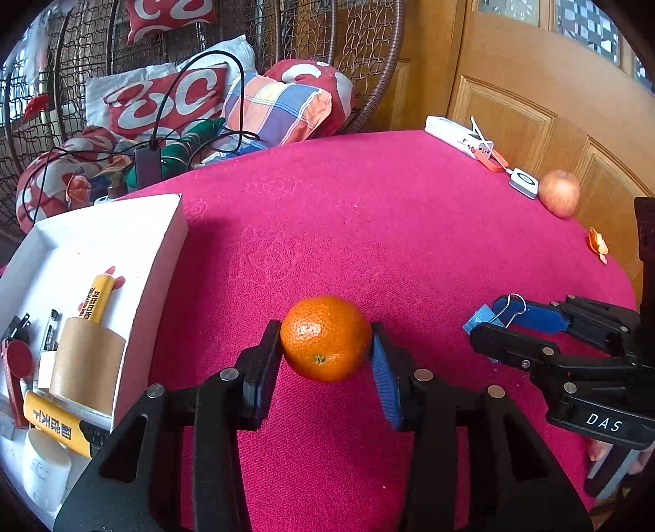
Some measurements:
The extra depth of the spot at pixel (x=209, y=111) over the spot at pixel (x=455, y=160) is 16 cm.
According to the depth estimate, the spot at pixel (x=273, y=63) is 56 cm from the camera.
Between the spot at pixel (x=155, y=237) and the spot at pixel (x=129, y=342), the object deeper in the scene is the spot at pixel (x=155, y=237).
